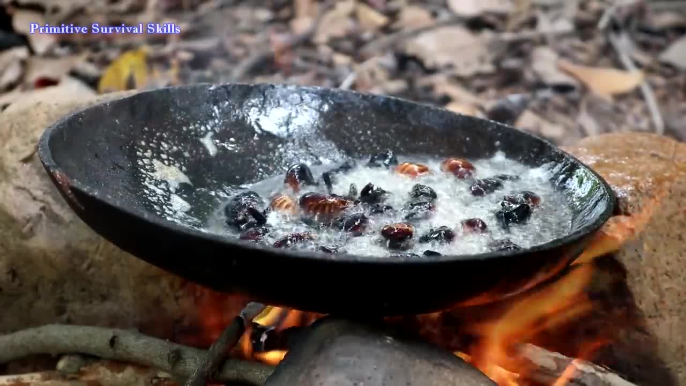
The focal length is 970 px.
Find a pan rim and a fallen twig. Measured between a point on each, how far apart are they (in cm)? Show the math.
Pan rim: at (318, 255), depth ≈ 39.3 cm
Fallen twig: at (643, 83), depth ≈ 91.5 cm
Difference in the image plane ≈ 32.1 cm
Depth difference = 91.5 - 39.3 = 52.2 cm
Distance = √(difference in the image plane² + depth difference²) = √(32.1² + 52.2²) = 61.3 cm
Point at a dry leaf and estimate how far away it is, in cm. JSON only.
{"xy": [452, 51], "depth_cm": 93.7}
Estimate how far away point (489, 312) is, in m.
0.533
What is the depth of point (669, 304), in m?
0.519
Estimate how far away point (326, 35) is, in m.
0.955
